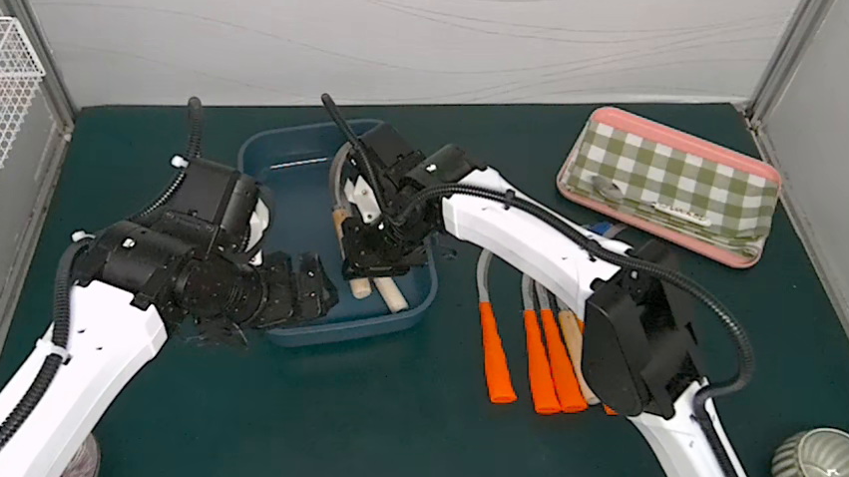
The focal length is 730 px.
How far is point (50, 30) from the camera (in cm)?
113.4
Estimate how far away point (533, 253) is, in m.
0.65
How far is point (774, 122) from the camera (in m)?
1.25
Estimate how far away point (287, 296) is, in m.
0.68
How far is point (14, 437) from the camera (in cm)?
43.3
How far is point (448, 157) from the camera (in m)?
0.75
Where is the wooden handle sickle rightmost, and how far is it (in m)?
(392, 295), 0.993 m
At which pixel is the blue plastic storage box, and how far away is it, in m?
(290, 162), 1.135 m
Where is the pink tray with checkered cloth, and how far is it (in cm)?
(702, 196), 112.0 cm
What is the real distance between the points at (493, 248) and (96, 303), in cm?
34.9
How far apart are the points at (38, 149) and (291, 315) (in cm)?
75.3
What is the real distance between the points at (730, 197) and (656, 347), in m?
0.60
